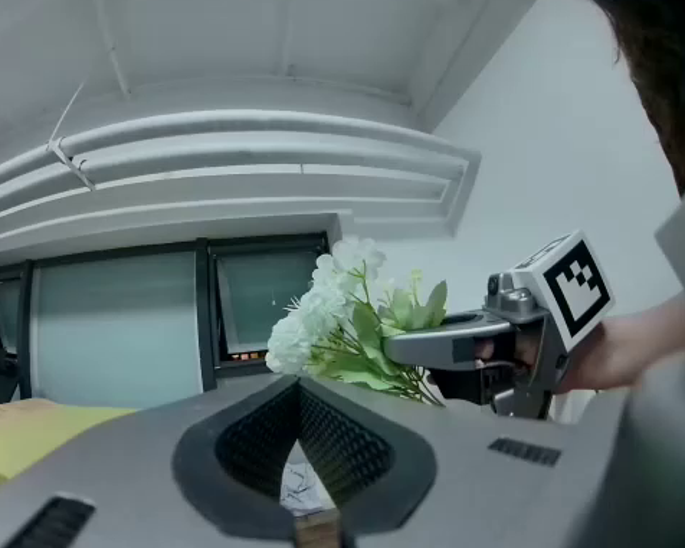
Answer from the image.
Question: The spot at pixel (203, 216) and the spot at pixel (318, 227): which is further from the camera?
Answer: The spot at pixel (318, 227).

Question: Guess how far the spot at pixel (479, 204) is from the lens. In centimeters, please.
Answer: 148.1 cm.

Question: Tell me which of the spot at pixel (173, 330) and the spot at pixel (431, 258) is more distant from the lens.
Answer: The spot at pixel (431, 258).

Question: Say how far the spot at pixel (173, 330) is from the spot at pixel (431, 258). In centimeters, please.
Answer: 190.5 cm.

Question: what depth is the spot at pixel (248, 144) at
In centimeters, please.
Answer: 93.6 cm.

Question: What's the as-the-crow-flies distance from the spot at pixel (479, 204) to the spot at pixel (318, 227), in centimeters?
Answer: 119.2 cm.

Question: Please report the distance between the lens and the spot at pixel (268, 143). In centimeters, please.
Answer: 97.8 cm.

